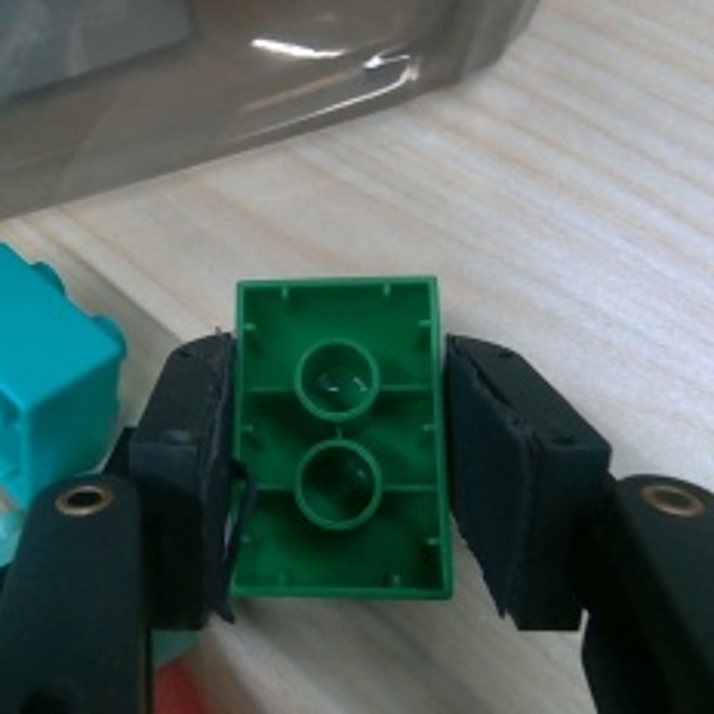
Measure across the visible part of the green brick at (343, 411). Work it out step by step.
Real size ≈ 4.2 cm
Edges: (343, 281), (343, 595)
Size in pixels = 595 − 281 = 314 px
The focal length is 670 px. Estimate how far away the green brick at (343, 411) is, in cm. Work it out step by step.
Depth = focal length × real size / size in pixels = 670 × 4.2 / 314 = 9.0 cm
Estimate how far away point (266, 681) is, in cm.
11.4
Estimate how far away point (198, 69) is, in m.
0.15
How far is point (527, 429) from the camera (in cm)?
7.4
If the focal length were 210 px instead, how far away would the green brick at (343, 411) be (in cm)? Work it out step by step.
Depth = focal length × real size / size in pixels = 210 × 4.2 / 314 = 2.8 cm
